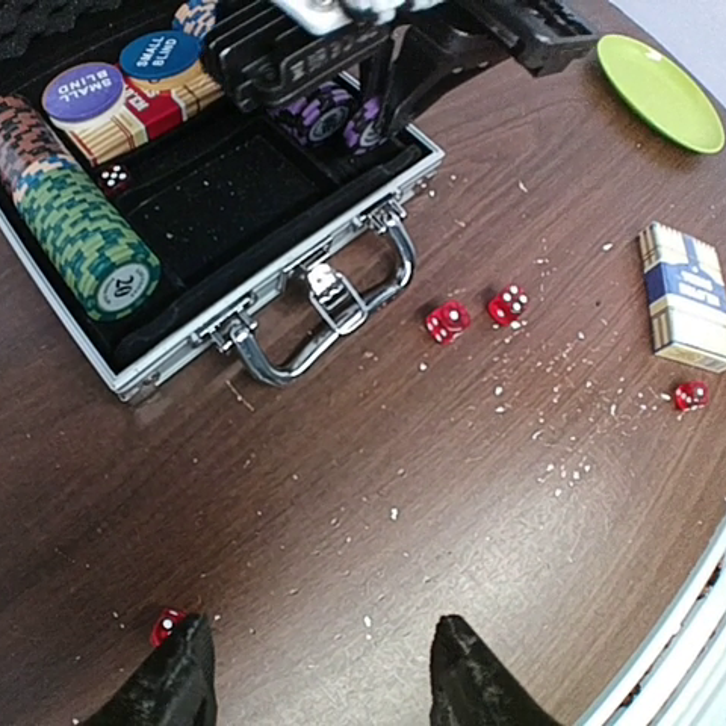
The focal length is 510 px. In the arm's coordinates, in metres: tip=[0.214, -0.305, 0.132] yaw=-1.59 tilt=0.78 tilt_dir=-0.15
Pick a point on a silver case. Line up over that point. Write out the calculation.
Silver case: pixel (224, 325)
Spot straight below the gripper: (285, 595)
Offset right in the image ≈ -0.030 m
Offset up in the image ≈ 0.109 m
Image right, in the arm's axes = (cos(yaw), sin(yaw)) = (cos(-1.59), sin(-1.59)) = (-0.019, -1.000)
Image up, in the arm's axes = (-sin(yaw), cos(yaw)) = (1.000, -0.019)
Move = offset right * image right + offset up * image up = -0.030 * (-0.019, -1.000) + 0.109 * (1.000, -0.019) = (0.110, 0.028) m
Target = tip + move = (0.214, -0.305) + (0.110, 0.028) = (0.324, -0.277) m
Distance to move = sqrt(0.110^2 + 0.028^2) = 0.114 m
Already lined up (within 0.02 m)? 0.114 >= 0.02, so no
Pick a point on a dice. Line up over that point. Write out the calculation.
Dice: pixel (691, 397)
Spot straight below the gripper: (285, 595)
Offset right in the image ≈ 0.238 m
Offset up in the image ≈ 0.093 m
Image right, in the arm's axes = (cos(yaw), sin(yaw)) = (cos(-1.59), sin(-1.59)) = (-0.019, -1.000)
Image up, in the arm's axes = (-sin(yaw), cos(yaw)) = (1.000, -0.019)
Move = offset right * image right + offset up * image up = 0.238 * (-0.019, -1.000) + 0.093 * (1.000, -0.019) = (0.088, -0.240) m
Target = tip + move = (0.214, -0.305) + (0.088, -0.240) = (0.302, -0.545) m
Distance to move = sqrt(0.088^2 + (-0.240)^2) = 0.256 m
Already lined up (within 0.02 m)? 0.256 >= 0.02, so no
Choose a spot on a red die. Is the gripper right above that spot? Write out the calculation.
Red die: pixel (446, 321)
Spot straight below the gripper: (285, 595)
Offset right in the image ≈ 0.075 m
Offset up in the image ≈ 0.126 m
Image right, in the arm's axes = (cos(yaw), sin(yaw)) = (cos(-1.59), sin(-1.59)) = (-0.019, -1.000)
Image up, in the arm's axes = (-sin(yaw), cos(yaw)) = (1.000, -0.019)
Move = offset right * image right + offset up * image up = 0.075 * (-0.019, -1.000) + 0.126 * (1.000, -0.019) = (0.125, -0.077) m
Target = tip + move = (0.214, -0.305) + (0.125, -0.077) = (0.339, -0.382) m
Distance to move = sqrt(0.125^2 + (-0.077)^2) = 0.147 m
Lined up (within 0.02 m)? 0.147 >= 0.02, so no
